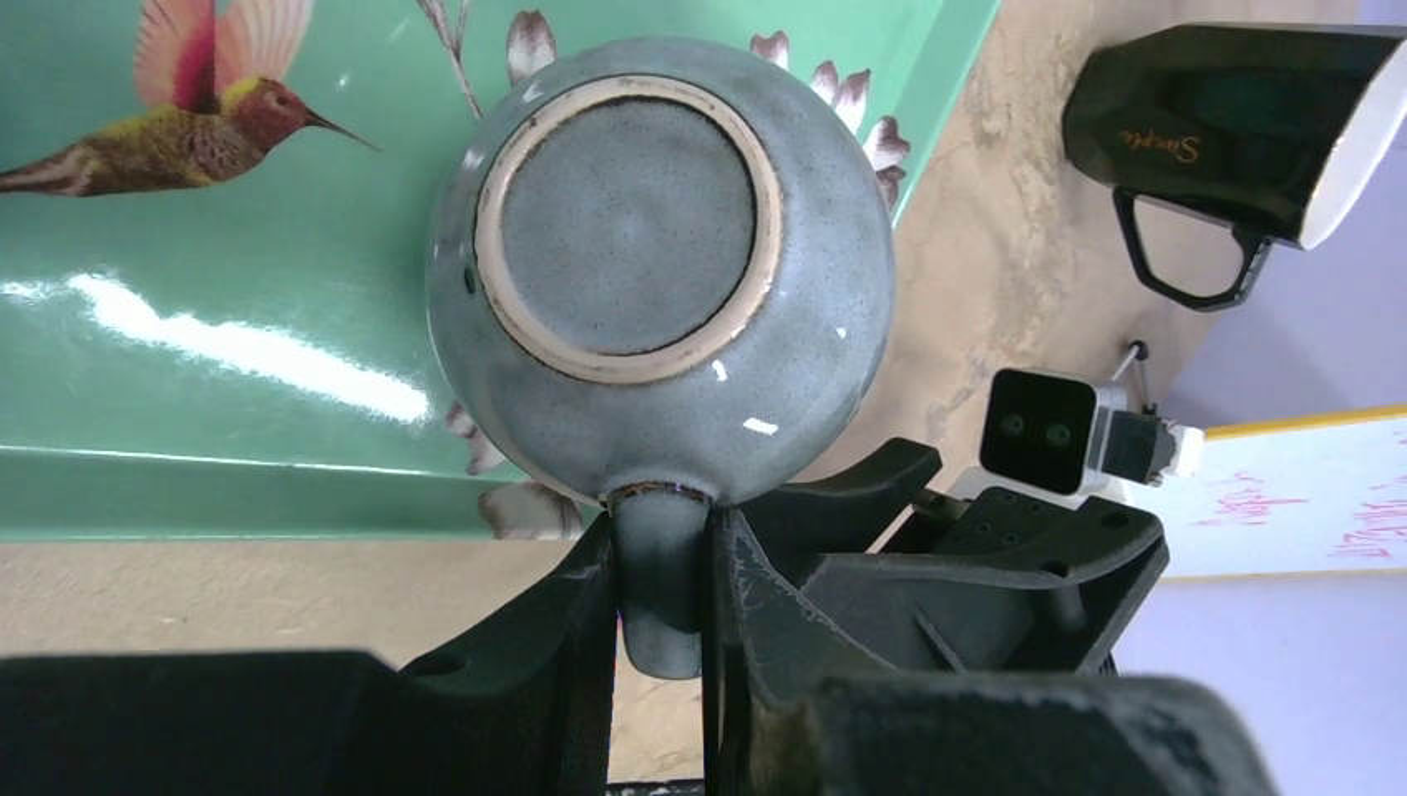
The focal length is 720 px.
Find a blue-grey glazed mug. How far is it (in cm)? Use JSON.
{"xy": [661, 266], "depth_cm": 11.1}
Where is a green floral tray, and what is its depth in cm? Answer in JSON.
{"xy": [226, 402], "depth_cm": 16.7}
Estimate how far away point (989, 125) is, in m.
0.311
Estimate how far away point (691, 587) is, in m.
0.126
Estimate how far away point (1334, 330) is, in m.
0.652
